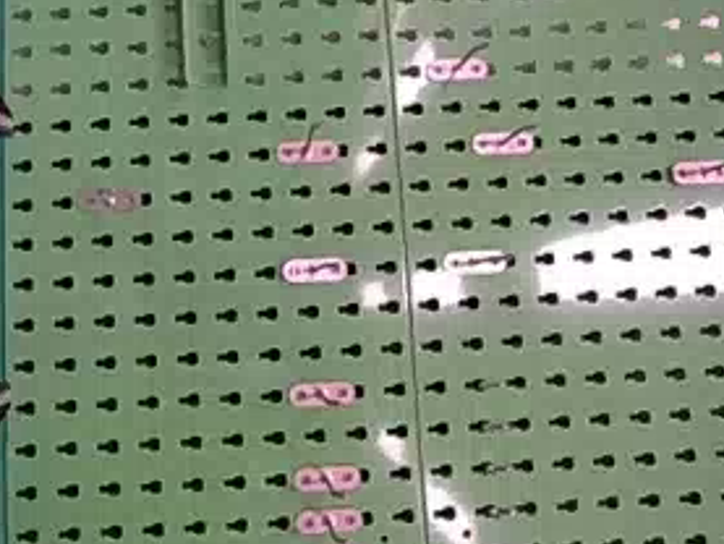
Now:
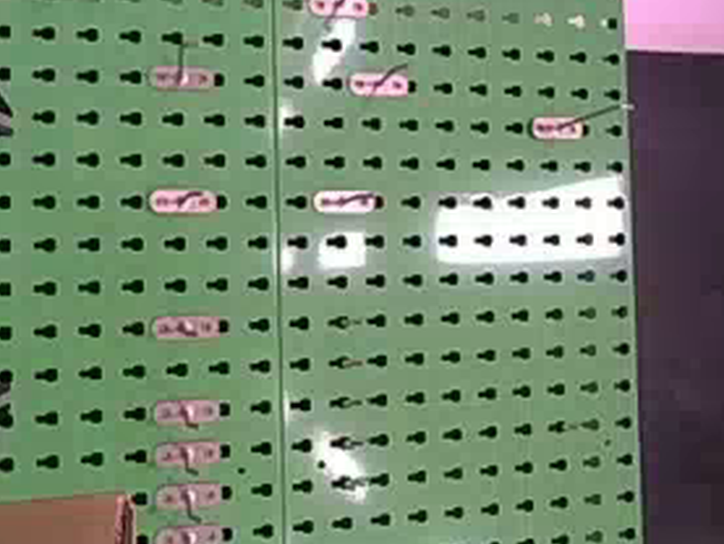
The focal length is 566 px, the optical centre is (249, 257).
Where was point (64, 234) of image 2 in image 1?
[202, 306]
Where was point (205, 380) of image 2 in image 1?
[343, 446]
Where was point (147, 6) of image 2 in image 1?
[271, 87]
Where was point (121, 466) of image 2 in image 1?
[265, 533]
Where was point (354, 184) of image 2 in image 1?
[483, 244]
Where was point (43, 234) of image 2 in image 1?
[183, 307]
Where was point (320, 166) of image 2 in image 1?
[447, 228]
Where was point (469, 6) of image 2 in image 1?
[592, 56]
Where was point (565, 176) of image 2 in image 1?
[715, 222]
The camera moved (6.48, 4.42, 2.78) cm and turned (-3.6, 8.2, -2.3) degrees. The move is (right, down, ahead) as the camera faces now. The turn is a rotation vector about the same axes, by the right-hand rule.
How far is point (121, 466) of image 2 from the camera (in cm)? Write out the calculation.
In image 1: (265, 533)
Lens distortion: small
With the camera's turn undone = (265, 533) rotated by (3.6, -8.2, 2.3) degrees = (174, 491)
Shift in x = 174 − 121 = 53 px
Pixels from centre = 174 − 249 = -75 px
Depth = (focal length × move right − pixels from centre × move ahead) / shift = (566 × 6.48 − (-75) × 2.78) / 53 = (3667.68 − (-208.5)) / 53 = 3876.18 / 53 = 73.1 cm
